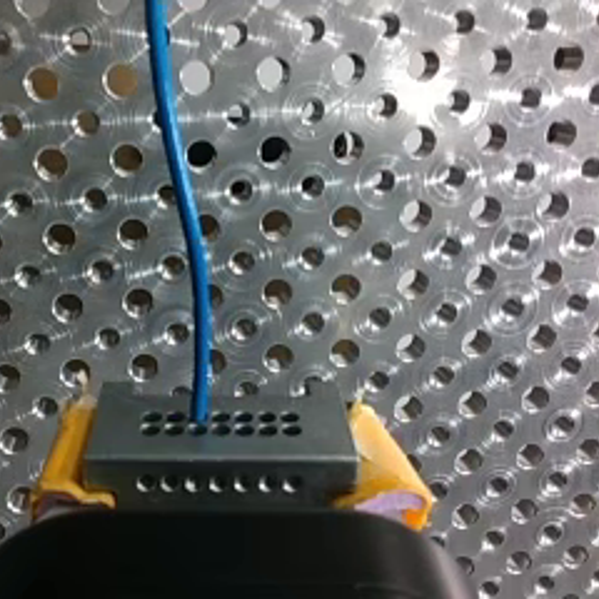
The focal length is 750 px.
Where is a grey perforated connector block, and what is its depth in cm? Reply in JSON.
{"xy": [263, 457], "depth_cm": 11.2}
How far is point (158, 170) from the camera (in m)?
0.20
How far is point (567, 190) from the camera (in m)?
0.21
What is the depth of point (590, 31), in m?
0.20
